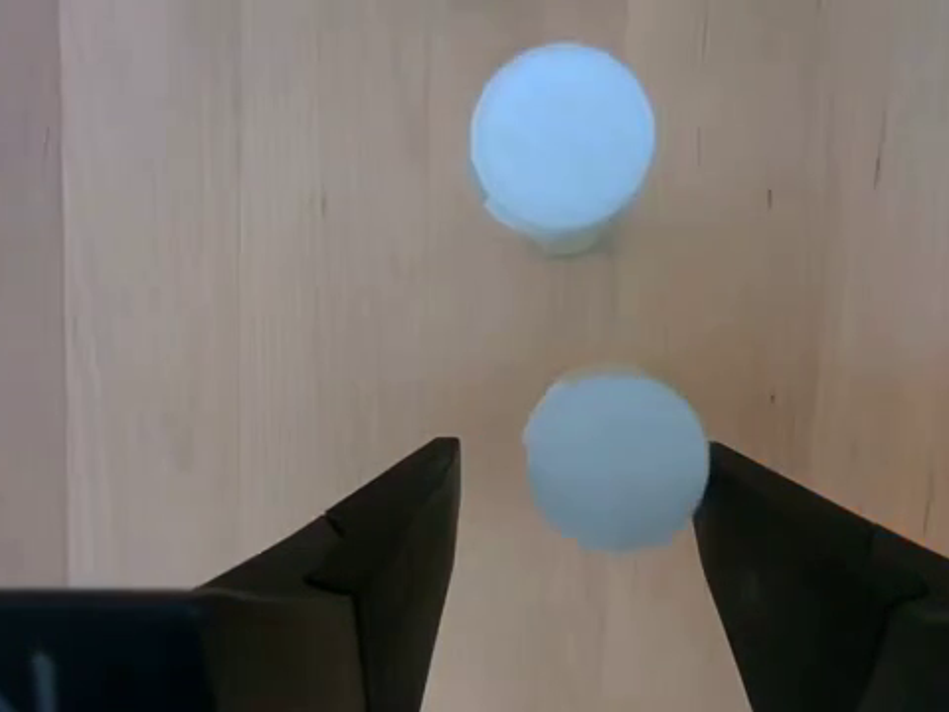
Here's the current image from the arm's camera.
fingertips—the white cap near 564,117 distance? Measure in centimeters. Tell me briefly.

The straight-line distance between the gripper tips and the white cap near 564,117 is 5.7 cm.

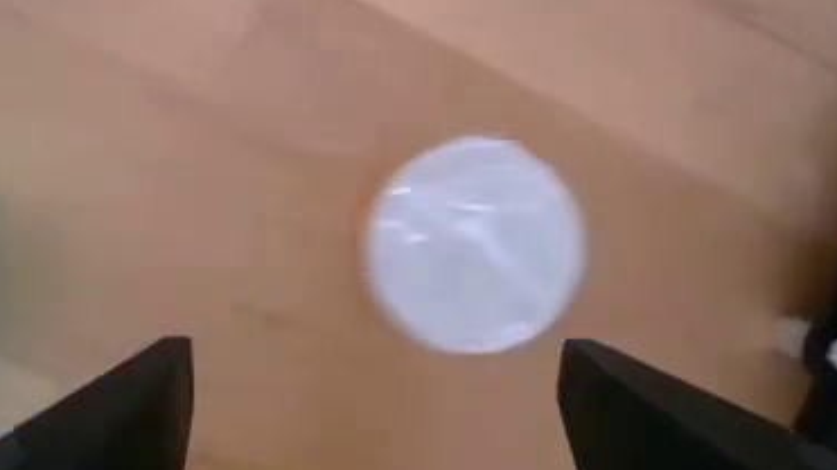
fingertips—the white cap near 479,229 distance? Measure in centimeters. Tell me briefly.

The straight-line distance between the gripper tips and the white cap near 479,229 is 5.7 cm.

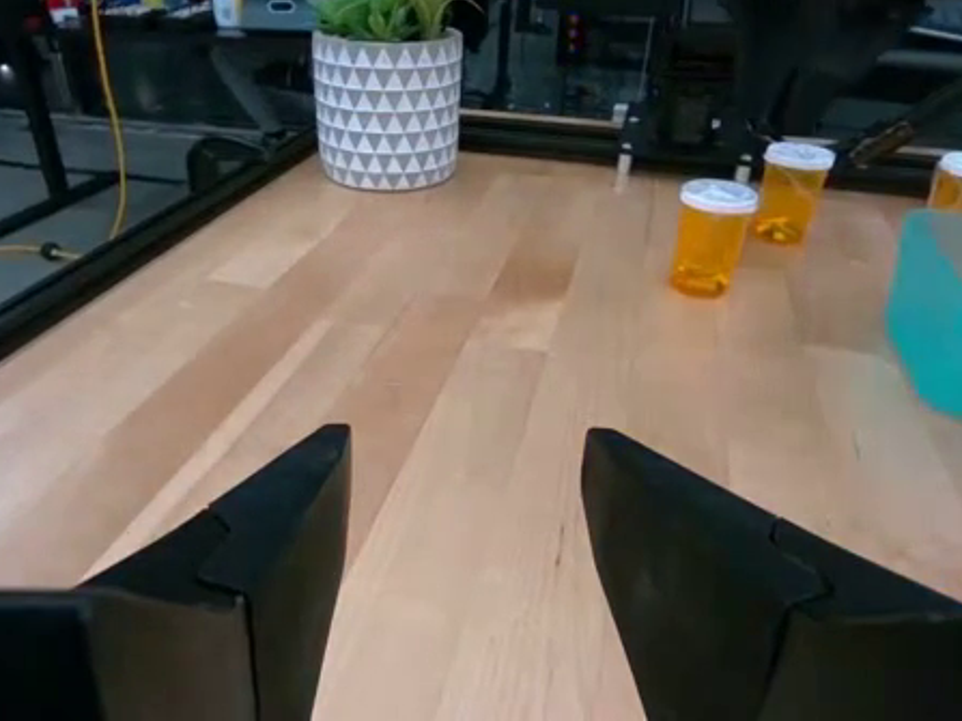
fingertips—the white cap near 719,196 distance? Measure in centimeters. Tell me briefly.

The straight-line distance between the gripper tips and the white cap near 719,196 is 39.2 cm.

